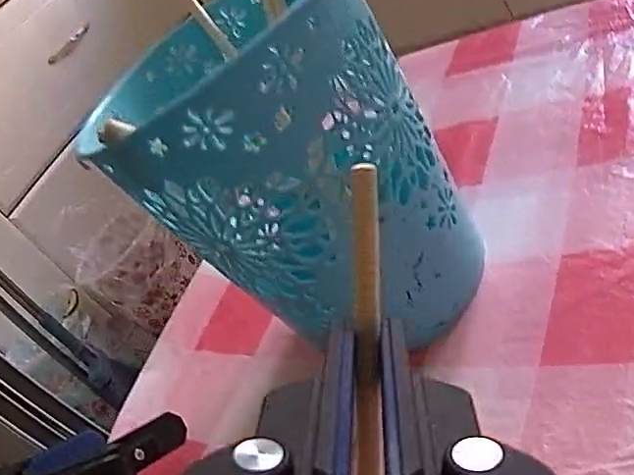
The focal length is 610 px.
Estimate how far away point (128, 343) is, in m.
1.061
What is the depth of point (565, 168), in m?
0.299
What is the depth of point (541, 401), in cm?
21.4
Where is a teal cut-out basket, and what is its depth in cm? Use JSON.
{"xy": [239, 155], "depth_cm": 19.2}
